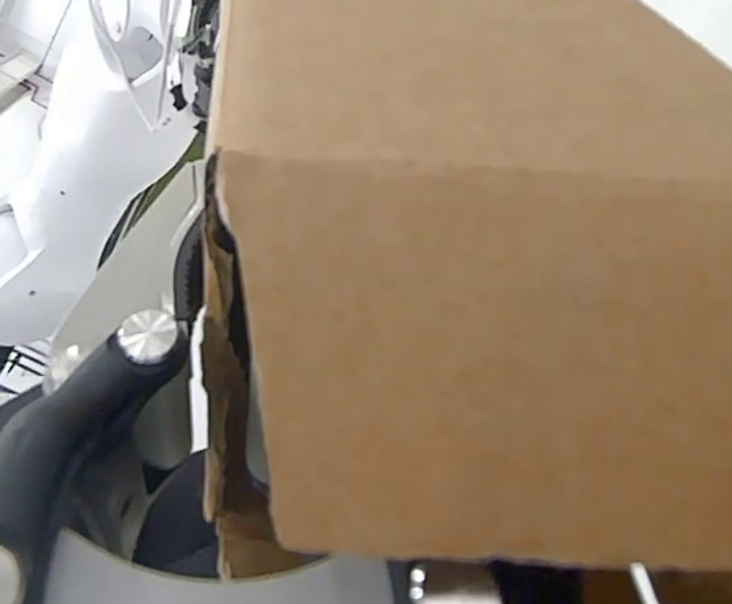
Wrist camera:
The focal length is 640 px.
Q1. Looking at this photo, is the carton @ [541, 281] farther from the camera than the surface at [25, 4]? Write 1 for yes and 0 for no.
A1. 0

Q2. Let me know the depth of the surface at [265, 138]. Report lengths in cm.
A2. 7.0 cm

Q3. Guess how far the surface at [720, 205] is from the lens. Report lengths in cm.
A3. 7.5 cm

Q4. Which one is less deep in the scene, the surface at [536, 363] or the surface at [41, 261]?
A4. the surface at [536, 363]

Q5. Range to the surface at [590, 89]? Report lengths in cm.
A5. 8.7 cm

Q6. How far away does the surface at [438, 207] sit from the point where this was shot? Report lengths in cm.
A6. 6.9 cm

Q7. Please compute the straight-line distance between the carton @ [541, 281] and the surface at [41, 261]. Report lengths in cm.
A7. 44.6 cm

